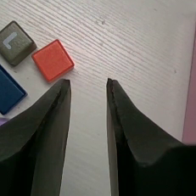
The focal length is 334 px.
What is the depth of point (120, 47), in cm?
34.5
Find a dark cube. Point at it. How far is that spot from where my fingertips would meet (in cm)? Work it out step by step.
Where the fingertips would meet: pixel (87, 87), depth: about 14.9 cm
Dark cube: pixel (13, 42), depth: about 30.7 cm
Ahead = object depth - fingertip depth = 30.7 - 14.9 = 15.8 cm
Right of the fingertips: about -7.6 cm
Down from the fingertips: about -2.4 cm
Total distance = sqrt(ahead^2 + right^2 + down^2) = sqrt(15.8^2 + (-7.6)^2 + (-2.4)^2) = 17.7 cm
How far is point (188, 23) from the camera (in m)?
0.36
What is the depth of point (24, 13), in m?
0.34
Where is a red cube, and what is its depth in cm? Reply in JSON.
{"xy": [53, 60], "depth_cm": 30.8}
